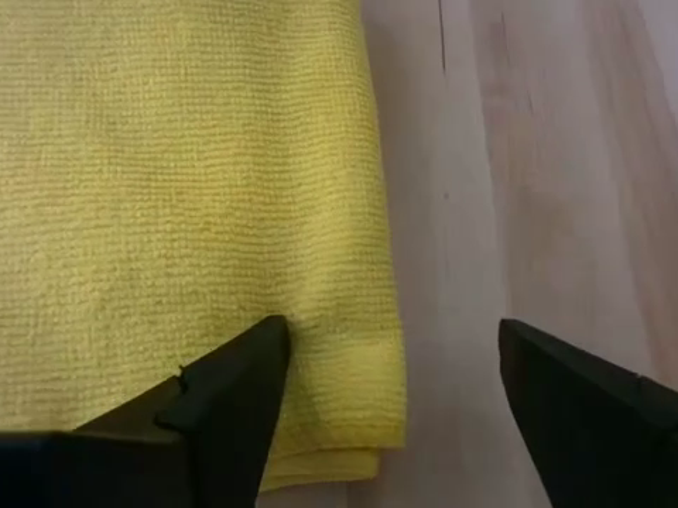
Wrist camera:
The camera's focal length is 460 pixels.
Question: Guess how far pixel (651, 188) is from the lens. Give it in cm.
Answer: 14 centimeters

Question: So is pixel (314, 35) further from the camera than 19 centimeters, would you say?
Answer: No

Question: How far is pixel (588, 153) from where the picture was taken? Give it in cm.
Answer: 14 centimeters

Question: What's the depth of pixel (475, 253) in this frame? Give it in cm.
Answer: 12 centimeters

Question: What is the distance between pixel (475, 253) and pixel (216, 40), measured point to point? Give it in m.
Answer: 0.09 meters

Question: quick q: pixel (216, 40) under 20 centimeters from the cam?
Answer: Yes

